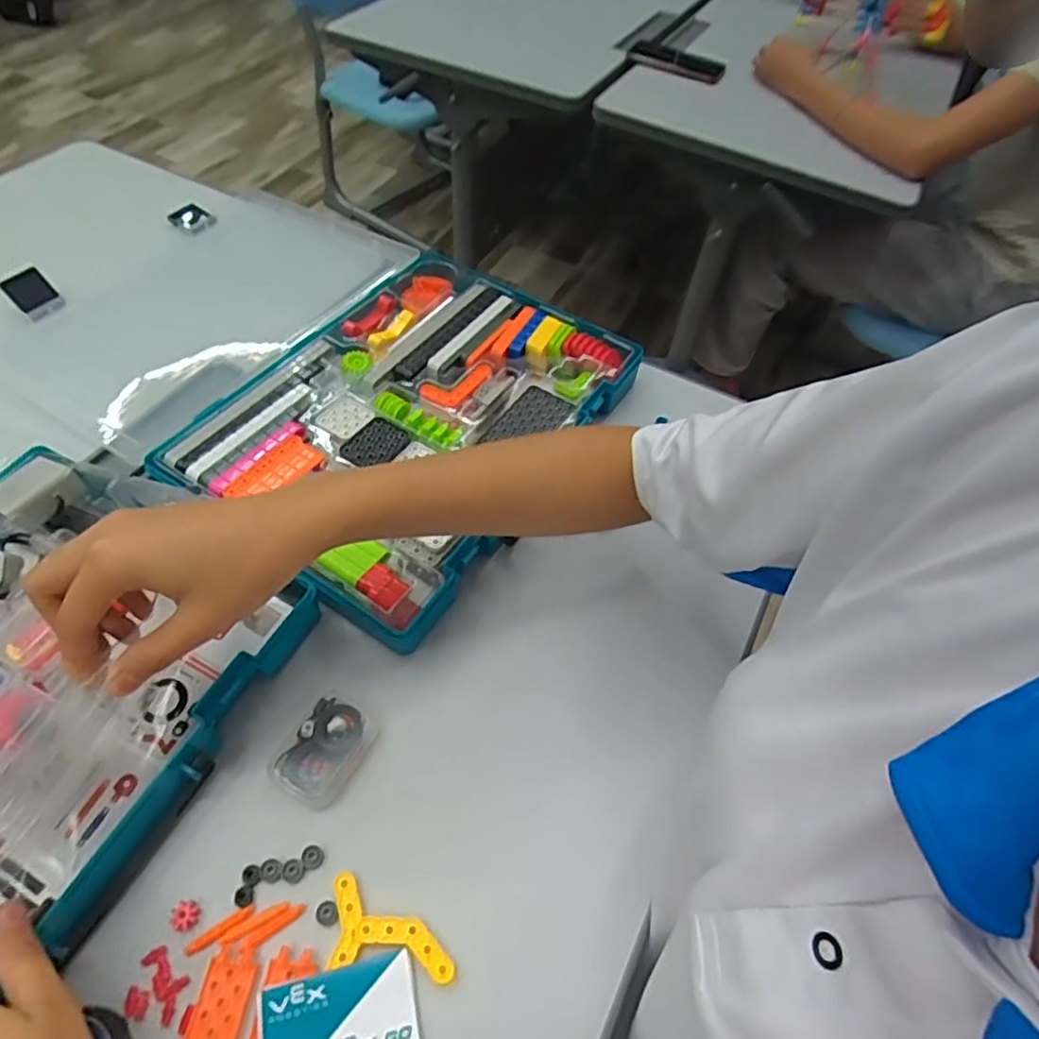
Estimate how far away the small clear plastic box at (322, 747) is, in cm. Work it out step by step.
Opposite edges: (358, 709), (293, 797)
True size ≈ 7.0 cm
Apparent size = sqrt((358 - 293)^2 + (797 - 709)^2) = 109 px
Focal length ≈ 640 px
Distance = focal length * true size / apparent size = 640 * 7.0 / 109 = 41.1 cm
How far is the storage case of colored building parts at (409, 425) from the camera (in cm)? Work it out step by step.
Opposite edges: (576, 317), (334, 611)
True size ≈ 33.6 cm
Apparent size = sqrt((576 - 334)^2 + (611 - 317)^2) = 381 px
Distance = focal length * true size / apparent size = 640 * 33.6 / 381 = 56.4 cm
